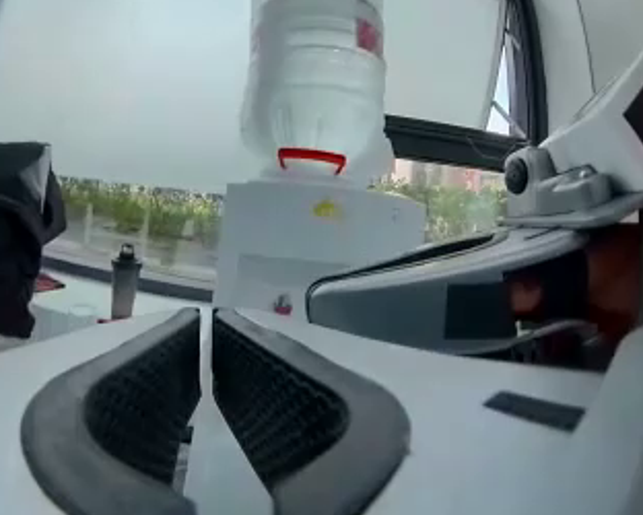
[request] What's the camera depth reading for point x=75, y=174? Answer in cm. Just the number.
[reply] 92.2
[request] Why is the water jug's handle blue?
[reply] The handle on the water jug is actually red, not blue.
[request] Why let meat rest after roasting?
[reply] Resting lets the juices settle back through the meat, so less runs out when it's cut.
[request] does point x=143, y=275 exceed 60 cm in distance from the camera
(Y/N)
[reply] Y
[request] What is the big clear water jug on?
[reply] The big clear water jug is on top of a white water dispenser.
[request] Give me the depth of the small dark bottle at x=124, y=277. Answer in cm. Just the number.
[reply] 78.0
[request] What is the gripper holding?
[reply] The gripper isn't holding anything; there is nothing between its jaws.
